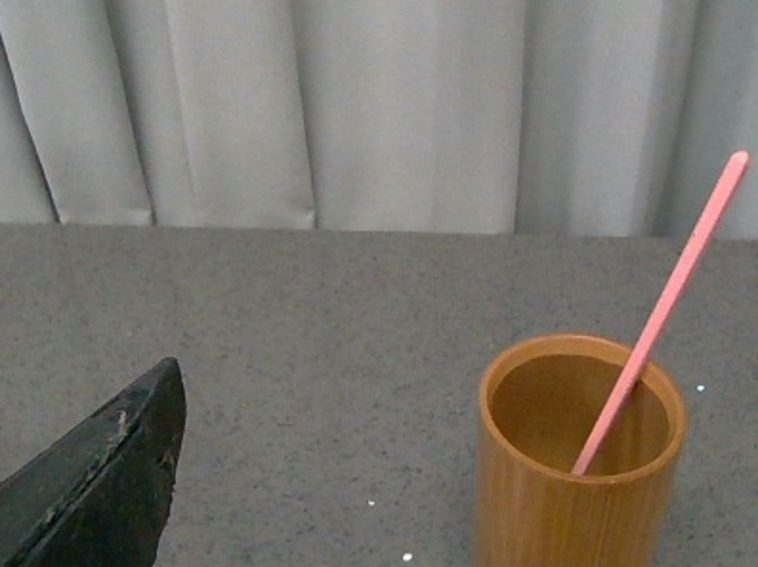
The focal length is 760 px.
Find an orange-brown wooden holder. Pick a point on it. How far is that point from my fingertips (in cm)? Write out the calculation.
Where the fingertips would meet: at (478, 378), depth ≈ 10.0 cm
Orange-brown wooden holder: at (564, 543), depth ≈ 29.3 cm
Ahead = object depth − fingertip depth = 29.3 − 10.0 = 19.3 cm
Right of the fingertips ≈ 4.8 cm
Down from the fingertips ≈ 10.7 cm
Total distance = √(ahead² + right² + down²) = √(19.3² + 4.8² + 10.7²) = 22.6 cm
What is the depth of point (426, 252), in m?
0.618
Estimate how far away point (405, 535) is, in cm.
39.7
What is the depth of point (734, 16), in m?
0.592
